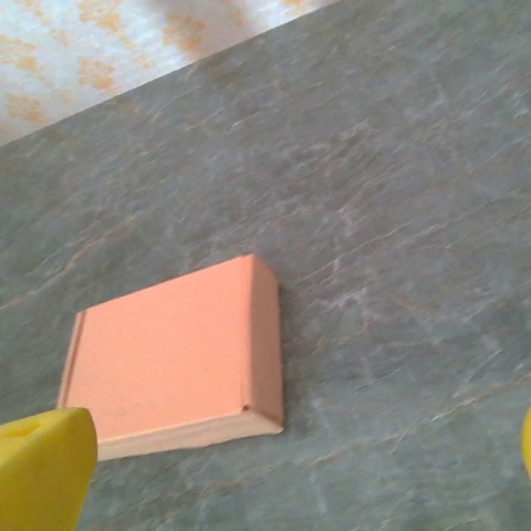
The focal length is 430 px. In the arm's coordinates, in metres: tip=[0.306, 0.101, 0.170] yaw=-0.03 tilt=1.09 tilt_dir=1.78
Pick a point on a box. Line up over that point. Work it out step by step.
Box: pixel (174, 354)
Where the gripper would land: (437, 493)
Offset right in the image ≈ -0.140 m
Offset up in the image ≈ 0.079 m
Image right, in the arm's axes = (cos(yaw), sin(yaw)) = (cos(-0.03), sin(-0.03)) = (1.000, -0.030)
Image up, in the arm's axes = (-sin(yaw), cos(yaw)) = (0.030, 1.000)
Move = offset right · image right + offset up · image up = -0.140 · (1.000, -0.030) + 0.079 · (0.030, 1.000) = (-0.138, 0.083) m
New position = tip + move = (0.306, 0.101) + (-0.138, 0.083) = (0.168, 0.184) m
Length of the move = √((-0.138)² + 0.083²) = 0.161 m
Lined up before the move (within 0.02 m)? 0.161 ≥ 0.02, so no
